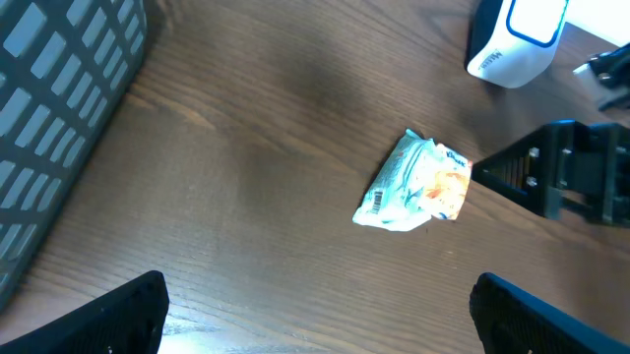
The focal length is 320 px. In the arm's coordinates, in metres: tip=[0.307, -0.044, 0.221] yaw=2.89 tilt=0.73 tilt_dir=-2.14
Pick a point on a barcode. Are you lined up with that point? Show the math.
Barcode: pixel (375, 210)
Going straight down, the gripper lands at: (252, 263)
Gap right in the picture ≈ 0.122 m
Gap up in the picture ≈ 0.055 m
Picture right, in the arm's axes = (cos(yaw), sin(yaw)) = (cos(2.89), sin(2.89)) = (-0.969, 0.249)
Picture up, in the arm's axes = (-sin(yaw), cos(yaw)) = (-0.249, -0.969)
Move = gap right × picture right + gap up × picture up = 0.122 × (-0.969, 0.249) + 0.055 × (-0.249, -0.969) = (-0.132, -0.023) m
Target = tip + move = (0.307, -0.044) + (-0.132, -0.023) = (0.175, -0.067) m
Length of the move = √((-0.132)² + (-0.023)²) = 0.134 m
Lined up (within 0.02 m)? 0.134 ≥ 0.02, so no
